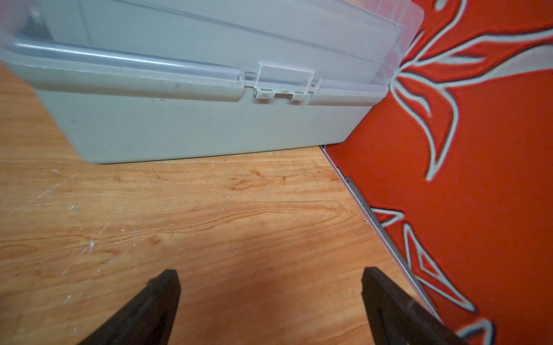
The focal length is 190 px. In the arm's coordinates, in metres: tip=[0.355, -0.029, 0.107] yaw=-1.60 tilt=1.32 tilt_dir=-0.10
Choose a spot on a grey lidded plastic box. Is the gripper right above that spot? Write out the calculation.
Grey lidded plastic box: pixel (209, 125)
Going straight down, the gripper lands at: (239, 326)
Offset right in the picture ≈ -0.067 m
Offset up in the picture ≈ 0.161 m
Picture right, in the arm's axes = (cos(yaw), sin(yaw)) = (cos(-1.60), sin(-1.60)) = (-0.029, -1.000)
Picture up, in the arm's axes = (-sin(yaw), cos(yaw)) = (1.000, -0.029)
Move = offset right × picture right + offset up × picture up = -0.067 × (-0.029, -1.000) + 0.161 × (1.000, -0.029) = (0.163, 0.062) m
Goal = tip + move = (0.355, -0.029) + (0.163, 0.062) = (0.518, 0.033) m
Length of the move = √(0.163² + 0.062²) = 0.174 m
Lined up (within 0.02 m)? 0.174 ≥ 0.02, so no
